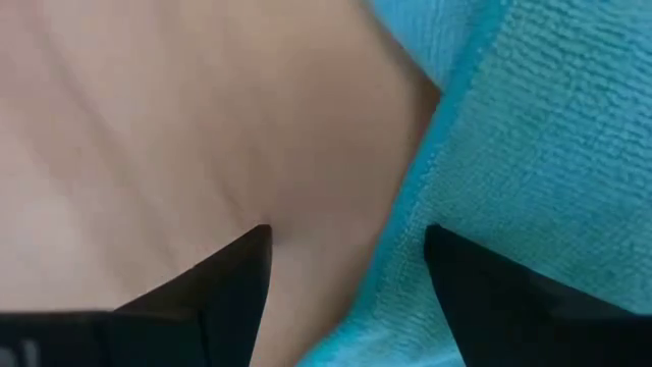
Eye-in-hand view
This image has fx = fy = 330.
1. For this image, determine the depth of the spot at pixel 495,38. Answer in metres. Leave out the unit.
0.087
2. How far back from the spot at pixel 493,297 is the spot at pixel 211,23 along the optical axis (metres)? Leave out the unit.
0.023
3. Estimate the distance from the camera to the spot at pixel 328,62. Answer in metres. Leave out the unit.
0.096
